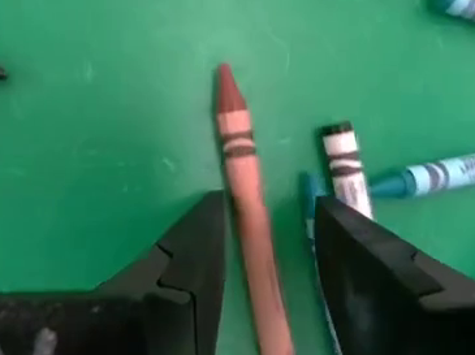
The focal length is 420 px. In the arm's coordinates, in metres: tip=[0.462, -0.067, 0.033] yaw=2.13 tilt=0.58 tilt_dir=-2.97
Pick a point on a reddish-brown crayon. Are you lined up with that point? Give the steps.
Reddish-brown crayon: pixel (244, 184)
Spot straight below the gripper: (274, 212)
Offset right in the picture ≈ -0.010 m
Offset up in the picture ≈ 0.007 m
Picture right, in the arm's axes = (cos(yaw), sin(yaw)) = (cos(2.13), sin(2.13)) = (-0.531, 0.848)
Picture up, in the arm's axes = (-sin(yaw), cos(yaw)) = (-0.848, -0.531)
Move = offset right × picture right + offset up × picture up = -0.010 × (-0.531, 0.848) + 0.007 × (-0.848, -0.531) = (-0.001, -0.012) m
Target = tip + move = (0.462, -0.067) + (-0.001, -0.012) = (0.461, -0.079) m
Distance to move = √((-0.001)² + (-0.012)²) = 0.012 m
Lined up (within 0.02 m)? 0.012 < 0.02, so yes
